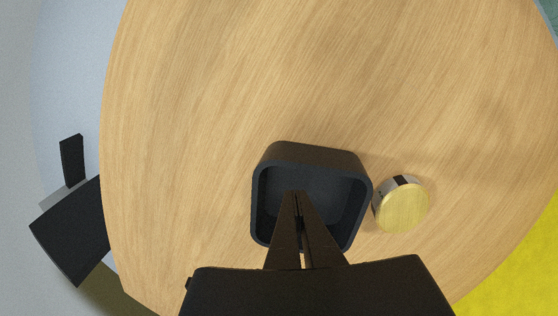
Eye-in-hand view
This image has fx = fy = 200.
Prompt: Report the depth value at the can at (399, 203). Roughly is fine.
Response: 229 millimetres

Prompt: Report the depth value at the point at (179, 122). Roughly is fine.
Response: 268 millimetres

Prompt: Report the depth value at the point at (397, 200). Roughly is fine.
Response: 228 millimetres

